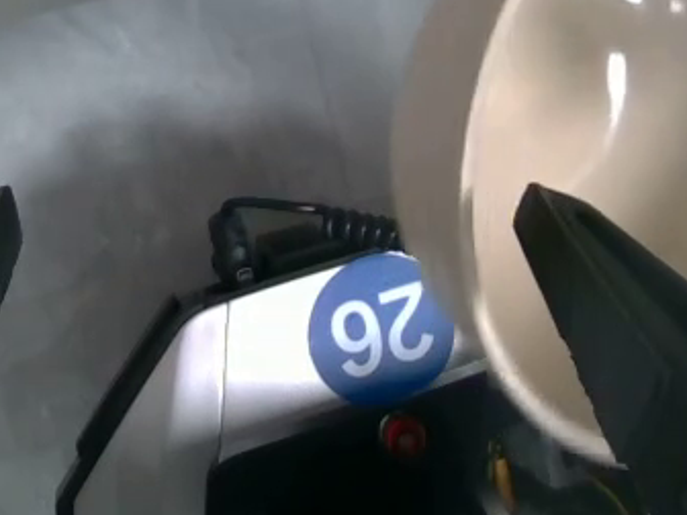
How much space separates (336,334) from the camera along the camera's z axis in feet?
1.334

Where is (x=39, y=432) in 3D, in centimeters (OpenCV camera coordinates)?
(-28.1, 16.3, 58.0)

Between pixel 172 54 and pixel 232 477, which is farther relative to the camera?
pixel 172 54

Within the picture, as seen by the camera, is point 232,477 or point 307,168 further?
point 307,168

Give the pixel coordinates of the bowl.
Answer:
(634,131)

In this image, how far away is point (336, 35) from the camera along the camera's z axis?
24.27 inches

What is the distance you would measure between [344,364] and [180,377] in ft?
0.326

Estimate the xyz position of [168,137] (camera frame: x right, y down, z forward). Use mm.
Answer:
(-156, -107, 575)

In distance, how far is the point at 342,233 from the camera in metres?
0.417

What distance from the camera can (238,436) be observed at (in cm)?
40.4

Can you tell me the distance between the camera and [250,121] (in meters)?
0.600

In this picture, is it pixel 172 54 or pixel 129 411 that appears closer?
pixel 129 411

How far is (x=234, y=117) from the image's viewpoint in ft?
1.948

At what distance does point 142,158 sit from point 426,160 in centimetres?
44.2

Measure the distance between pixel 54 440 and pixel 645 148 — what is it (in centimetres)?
54.7

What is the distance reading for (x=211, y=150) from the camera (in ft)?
1.939

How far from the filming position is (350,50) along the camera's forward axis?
625mm

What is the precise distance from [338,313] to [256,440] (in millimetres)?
93
